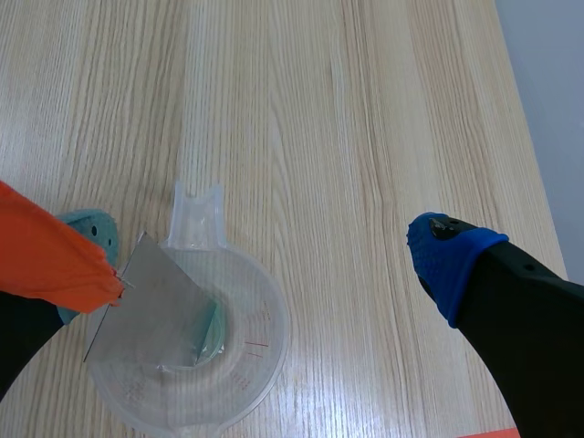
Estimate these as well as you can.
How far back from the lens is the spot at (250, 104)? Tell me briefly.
Looks like 33.1cm.
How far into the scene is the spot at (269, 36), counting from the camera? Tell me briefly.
Around 36.1cm.
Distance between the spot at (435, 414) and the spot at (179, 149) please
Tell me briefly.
It comes to 30.9cm.
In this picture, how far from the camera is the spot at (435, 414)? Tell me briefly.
29.6cm or so.
